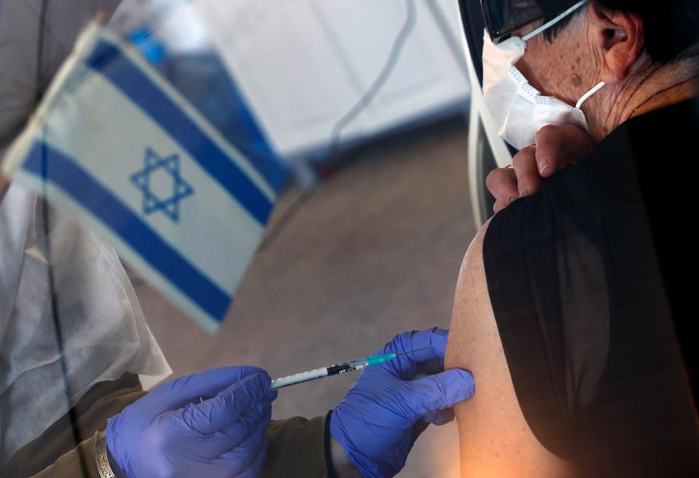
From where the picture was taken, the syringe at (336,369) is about 599 millimetres away.
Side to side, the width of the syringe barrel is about 7 millimetres.
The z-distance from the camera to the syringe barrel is 593 millimetres.
